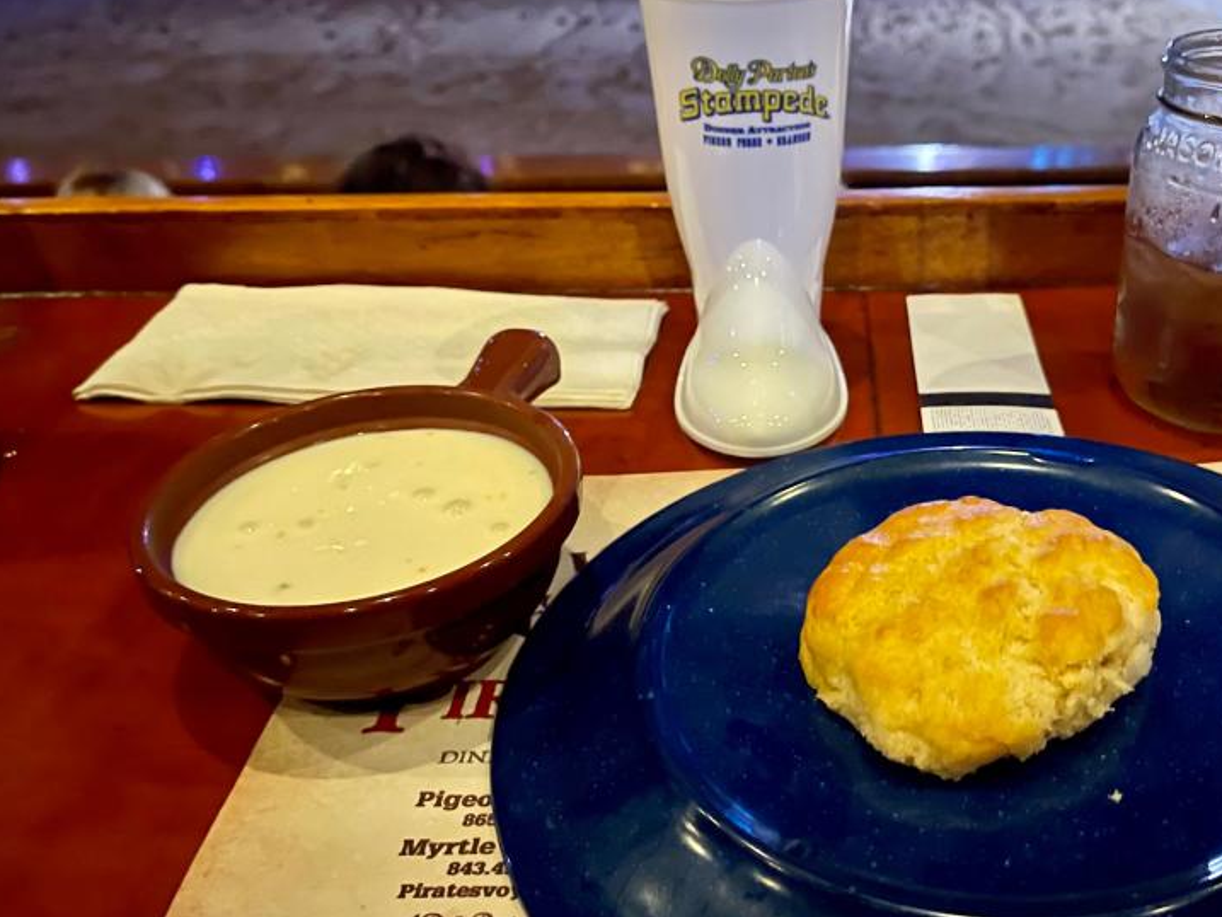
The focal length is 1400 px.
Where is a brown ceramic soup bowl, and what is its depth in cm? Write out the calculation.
Pixel: (391, 619)
Edges: (193, 633), (571, 442)
Size in pixels = sqrt((571 - 193)**2 + (633 - 442)**2) = 424 px
Physical size ~ 10.0 cm
Depth = focal length * physical size / size in pixels = 1400 * 10.0 / 424 = 33.0 cm
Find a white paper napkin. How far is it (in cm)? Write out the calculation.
Pixel: (367, 341)
Edges: (75, 392), (658, 331)
Size in pixels = sqrt((658 - 75)**2 + (392 - 331)**2) = 586 px
Physical size ~ 20.8 cm
Depth = focal length * physical size / size in pixels = 1400 * 20.8 / 586 = 49.7 cm
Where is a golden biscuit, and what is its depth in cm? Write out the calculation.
Pixel: (977, 629)
Edges: (800, 653), (1158, 605)
Size in pixels = sqrt((1158 - 800)**2 + (653 - 605)**2) = 361 px
Physical size ~ 8.3 cm
Depth = focal length * physical size / size in pixels = 1400 * 8.3 / 361 = 32.2 cm
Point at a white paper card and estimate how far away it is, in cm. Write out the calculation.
Pixel: (979, 365)
Edges: (916, 295), (1040, 433)
Size in pixels = sqrt((1040 - 916)**2 + (433 - 295)**2) = 186 px
Physical size ~ 6.5 cm
Depth = focal length * physical size / size in pixels = 1400 * 6.5 / 186 = 48.9 cm
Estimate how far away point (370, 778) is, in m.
0.33
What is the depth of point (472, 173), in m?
0.57
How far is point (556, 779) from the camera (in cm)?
31.6
